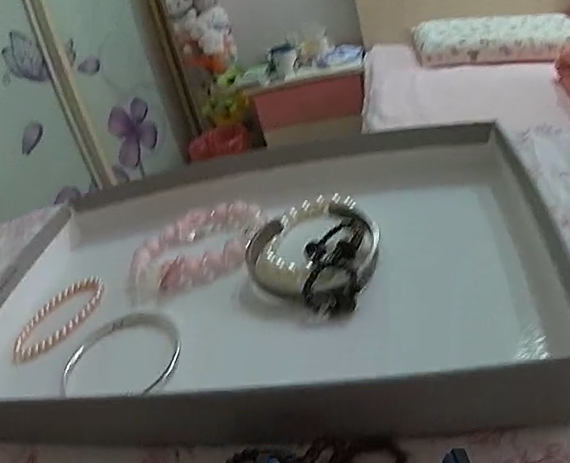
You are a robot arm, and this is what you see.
Please report the distance between the lens and pixel <223, 208>.
320 millimeters
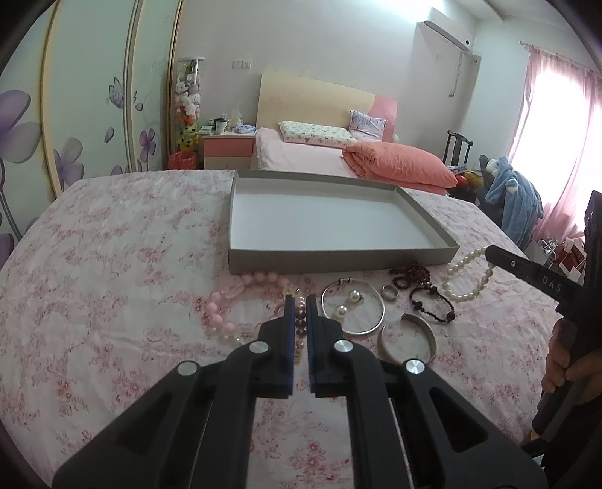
Please report the distance between the lens and the grey tray at <339, 260>.
245 millimeters
